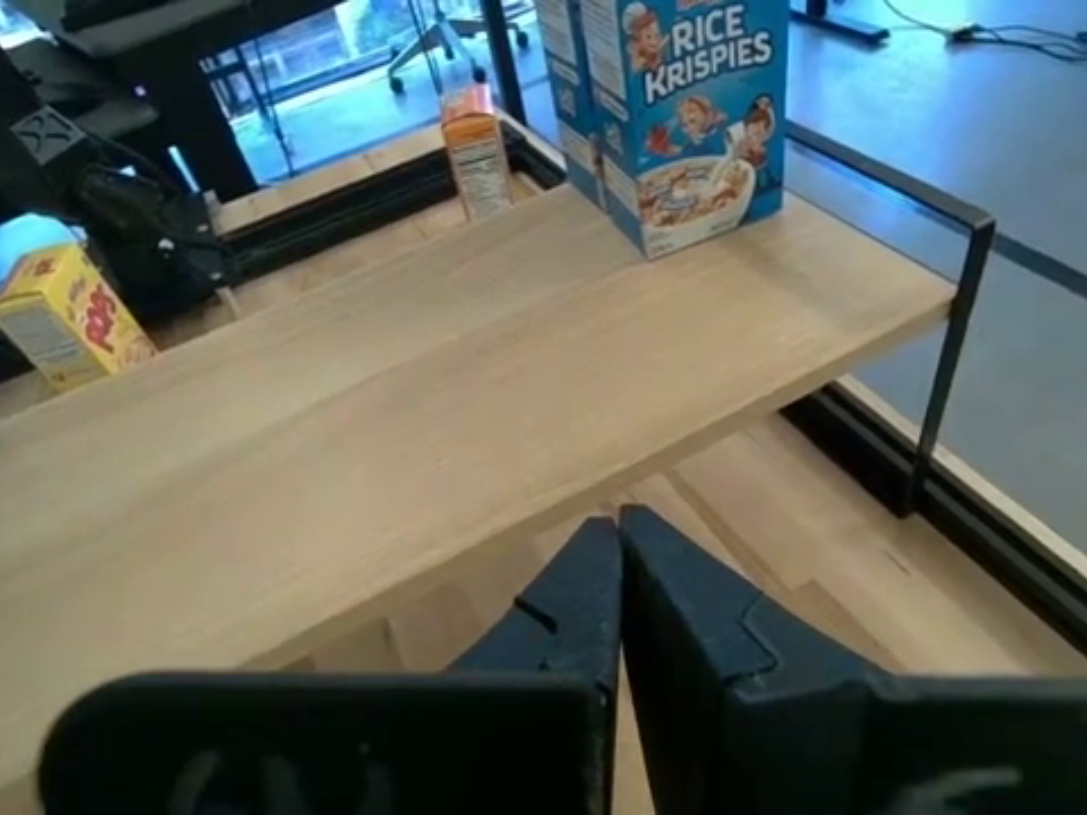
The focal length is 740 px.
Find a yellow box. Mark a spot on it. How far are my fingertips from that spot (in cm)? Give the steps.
Where the fingertips would meet: at (617, 532), depth ≈ 10.9 cm
Yellow box: at (60, 313), depth ≈ 50.2 cm
Forward = object depth - fingertip depth = 50.2 - 10.9 = 39.3 cm
Right of the fingertips ≈ -34.5 cm
Down from the fingertips ≈ -8.3 cm
Distance = √(forward² + right² + down²) = √(39.3² + (-34.5)² + (-8.3)²) = 52.9 cm
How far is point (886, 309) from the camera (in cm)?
29.3
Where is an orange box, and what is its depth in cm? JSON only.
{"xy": [472, 123], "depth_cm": 56.6}
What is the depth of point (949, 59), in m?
2.790
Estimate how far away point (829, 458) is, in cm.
42.9
